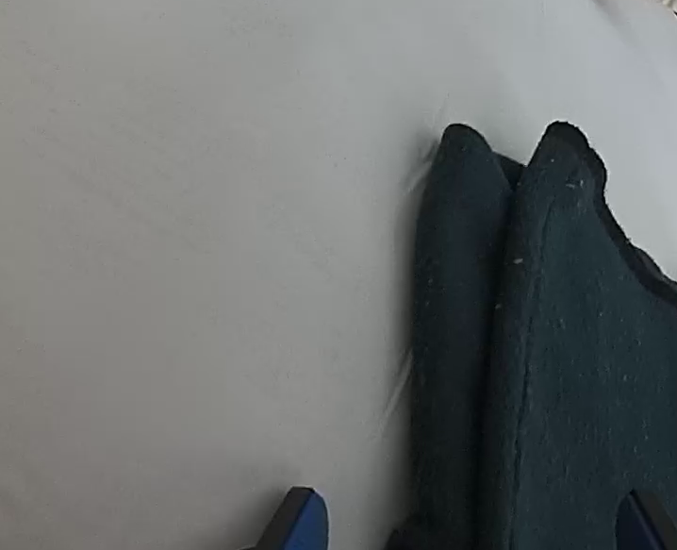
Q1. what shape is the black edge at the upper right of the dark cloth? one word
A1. Wavy

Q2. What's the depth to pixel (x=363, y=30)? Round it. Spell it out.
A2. Twenty-one centimetres

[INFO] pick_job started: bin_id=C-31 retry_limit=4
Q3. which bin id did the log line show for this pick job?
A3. bin C-31

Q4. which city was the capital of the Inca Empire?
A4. Cusco was the capital of the Inca Empire.

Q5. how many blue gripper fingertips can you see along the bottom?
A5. There are two blue fingertips in view.

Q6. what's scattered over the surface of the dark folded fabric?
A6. small pale lint specks

